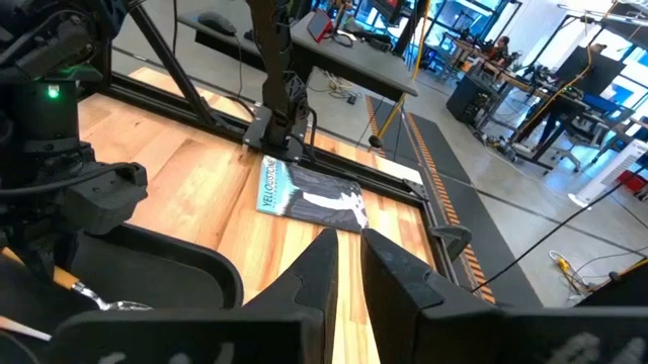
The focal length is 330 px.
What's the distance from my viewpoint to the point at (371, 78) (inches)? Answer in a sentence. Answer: From where the picture was taken, the point at (371, 78) is about 41.7 inches away.
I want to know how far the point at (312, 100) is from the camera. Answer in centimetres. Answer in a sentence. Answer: Along the camera's viewing axis, the point at (312, 100) is 333.9 centimetres out.
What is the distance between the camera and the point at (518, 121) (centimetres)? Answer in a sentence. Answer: In camera coordinates, the point at (518, 121) has a depth of 451.4 centimetres.
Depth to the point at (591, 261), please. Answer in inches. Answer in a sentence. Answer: The camera sees the point at (591, 261) at a depth of 112.5 inches.
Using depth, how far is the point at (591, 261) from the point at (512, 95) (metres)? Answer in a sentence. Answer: The distance separating the point at (591, 261) and the point at (512, 95) is roughly 2.615 metres.
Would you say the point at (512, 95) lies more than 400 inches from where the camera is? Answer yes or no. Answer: No.
